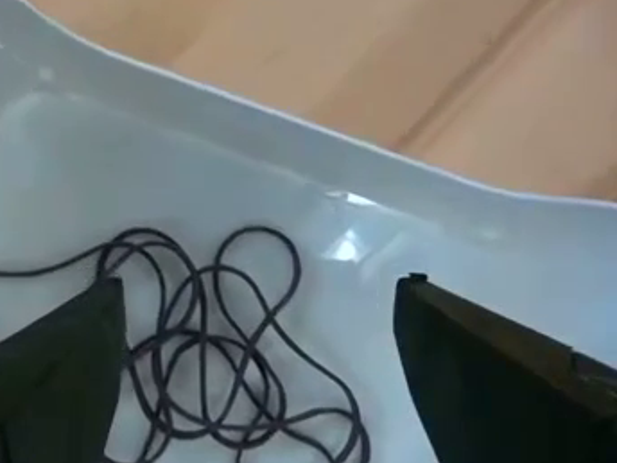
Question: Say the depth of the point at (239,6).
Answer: 19.8 cm

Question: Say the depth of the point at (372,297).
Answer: 20.2 cm

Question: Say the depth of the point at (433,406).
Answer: 9.8 cm

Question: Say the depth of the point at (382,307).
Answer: 20.3 cm

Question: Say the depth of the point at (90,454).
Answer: 8.3 cm

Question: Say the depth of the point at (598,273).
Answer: 15.9 cm

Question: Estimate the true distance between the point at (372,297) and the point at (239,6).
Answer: 11.0 cm

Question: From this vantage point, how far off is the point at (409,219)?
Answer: 20.3 cm

